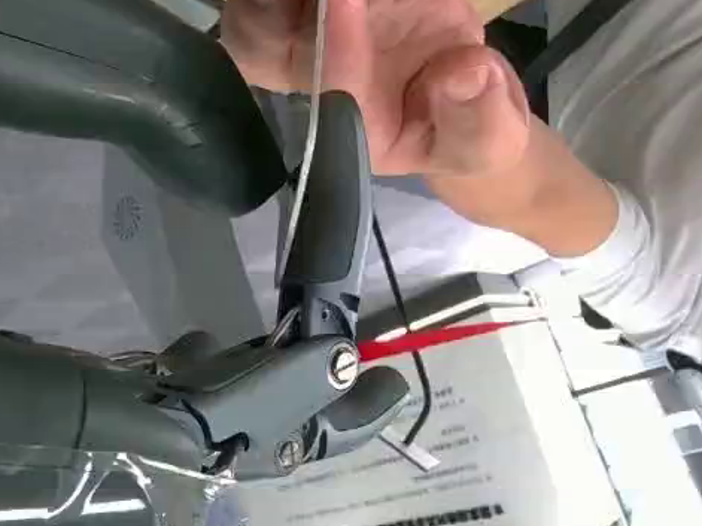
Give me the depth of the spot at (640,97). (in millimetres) 770 millimetres
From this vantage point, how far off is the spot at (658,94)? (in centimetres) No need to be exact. 75 centimetres
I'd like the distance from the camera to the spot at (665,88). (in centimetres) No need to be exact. 75 centimetres
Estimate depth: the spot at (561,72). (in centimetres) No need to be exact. 89 centimetres
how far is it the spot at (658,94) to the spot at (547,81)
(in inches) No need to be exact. 7 inches
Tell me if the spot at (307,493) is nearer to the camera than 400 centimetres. no
